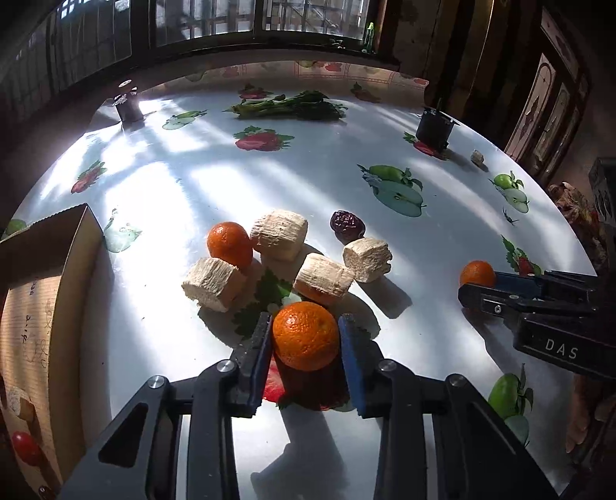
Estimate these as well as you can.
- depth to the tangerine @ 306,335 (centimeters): 10.3
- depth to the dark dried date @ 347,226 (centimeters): 16.8
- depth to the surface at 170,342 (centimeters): 11.9
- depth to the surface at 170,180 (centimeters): 21.0
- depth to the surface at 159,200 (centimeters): 19.1
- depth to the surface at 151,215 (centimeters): 17.8
